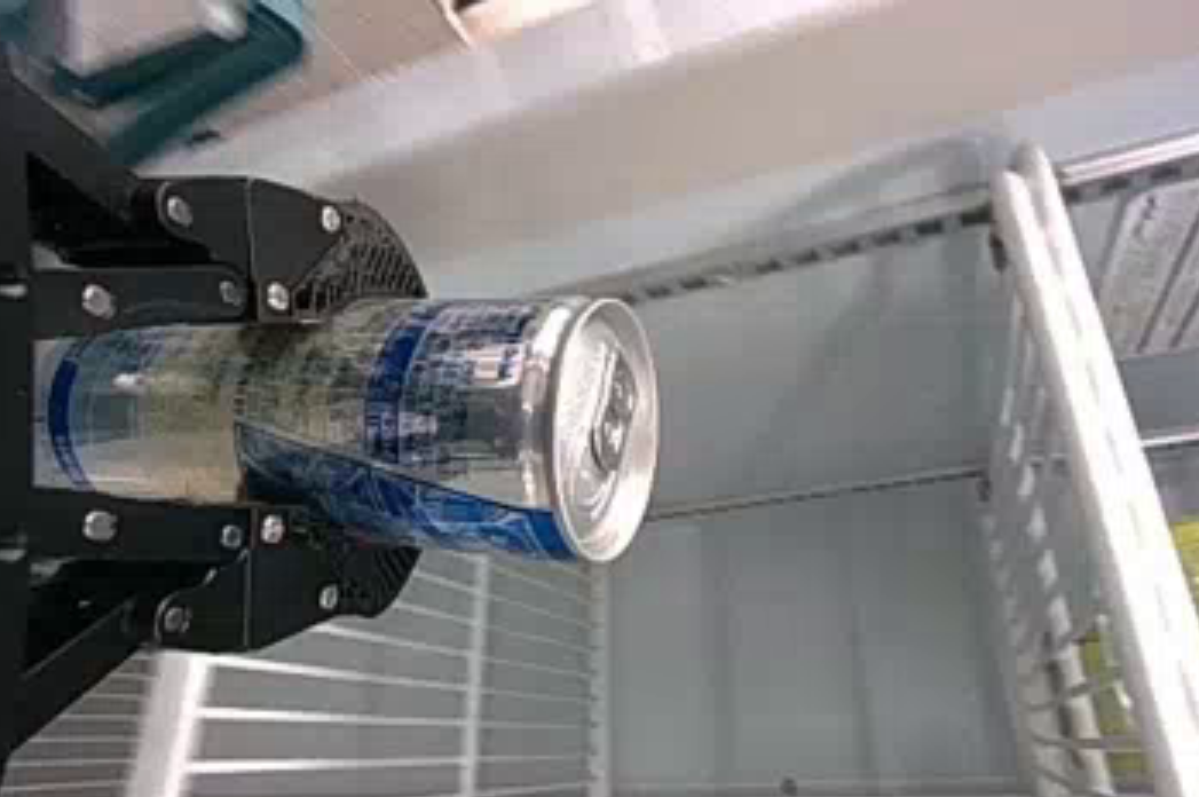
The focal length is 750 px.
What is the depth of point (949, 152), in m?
0.23
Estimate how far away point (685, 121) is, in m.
0.22
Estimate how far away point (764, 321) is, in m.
0.31
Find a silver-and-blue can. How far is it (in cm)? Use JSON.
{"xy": [451, 420], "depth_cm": 14.0}
